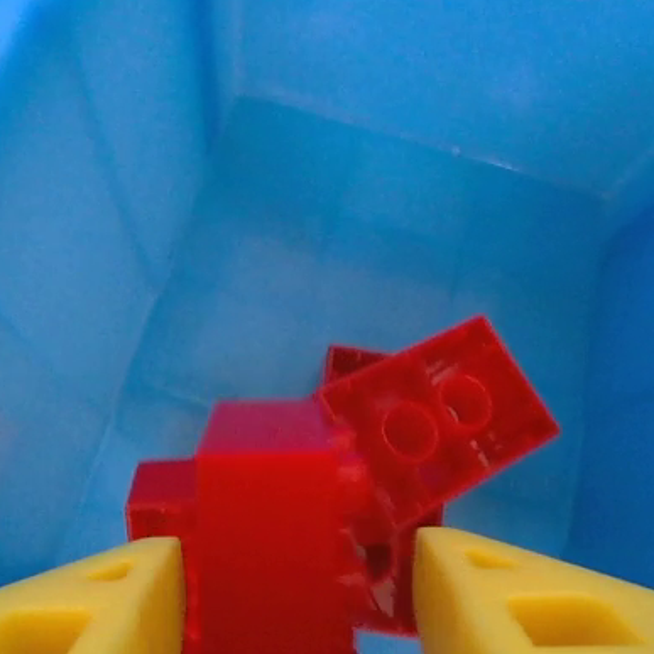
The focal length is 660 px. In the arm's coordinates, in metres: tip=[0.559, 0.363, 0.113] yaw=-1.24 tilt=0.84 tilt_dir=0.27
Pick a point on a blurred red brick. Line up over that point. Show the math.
Blurred red brick: pixel (272, 566)
Spot straight below the gripper: (298, 563)
Error right in the picture ≈ -0.004 m
Error up in the picture ≈ -0.001 m
Picture right, in the arm's axes = (cos(yaw), sin(yaw)) = (cos(-1.24), sin(-1.24)) = (0.325, -0.946)
Picture up, in the arm's axes = (-sin(yaw), cos(yaw)) = (0.946, 0.325)
Move = error right × picture right + error up × picture up = -0.004 × (0.325, -0.946) + (-0.001) × (0.946, 0.325) = (-0.002, 0.003) m
Target = tip + move = (0.559, 0.363) + (-0.002, 0.003) = (0.557, 0.366) m
Length of the move = √((-0.002)² + 0.003²) = 0.004 m
Lined up before moving (within 0.02 m)? 0.004 < 0.02, so yes
